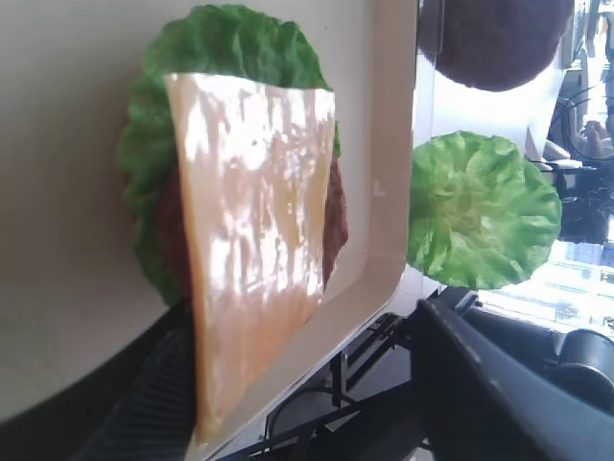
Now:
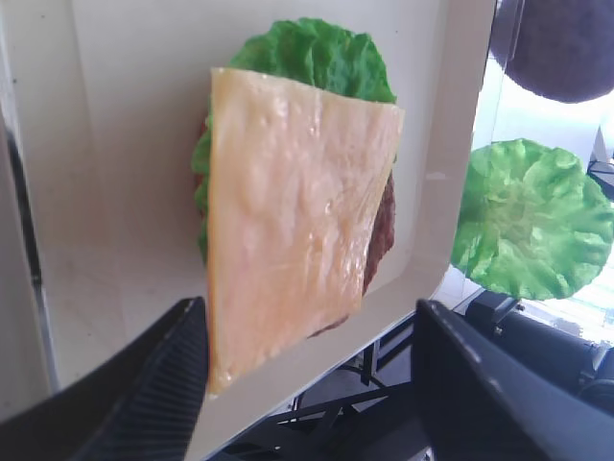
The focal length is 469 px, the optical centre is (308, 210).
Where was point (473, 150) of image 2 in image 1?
[414, 148]
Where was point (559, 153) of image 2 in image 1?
[497, 140]
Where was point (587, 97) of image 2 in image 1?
[515, 84]
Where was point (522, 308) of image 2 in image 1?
[480, 304]
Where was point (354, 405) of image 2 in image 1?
[327, 425]
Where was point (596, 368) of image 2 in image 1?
[558, 353]
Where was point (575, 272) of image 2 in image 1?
[526, 256]
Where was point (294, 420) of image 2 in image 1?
[267, 449]
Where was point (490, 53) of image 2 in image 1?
[419, 50]
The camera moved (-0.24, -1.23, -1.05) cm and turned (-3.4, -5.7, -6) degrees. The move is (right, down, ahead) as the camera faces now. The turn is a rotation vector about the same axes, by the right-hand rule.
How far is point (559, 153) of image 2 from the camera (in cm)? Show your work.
Same point in image 1: (497, 140)
Lens distortion: small
Corrected for the turn = (497, 140) rotated by (3.4, 5.7, 6) degrees = (564, 131)
Shift in y = 131 - 153 = -22 px
Pixels from centre = 131 - 210 = -79 px
Depth = (focal length * move down - pixels from centre * move ahead) / shift = (469 * (-1.23) - (-79) * (-1.05)) / (-22) = (-576.87 - 82.95) / (-22) = -659.82 / (-22) = 30.0 cm
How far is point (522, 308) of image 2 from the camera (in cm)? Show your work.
Same point in image 1: (480, 304)
Lens distortion: small
Corrected for the turn = (480, 304) rotated by (3.4, 5.7, 6) degrees = (523, 299)
Shift in y = 299 - 308 = -9 px, too small to triangulate
Depth by eye ~ 53.1 cm
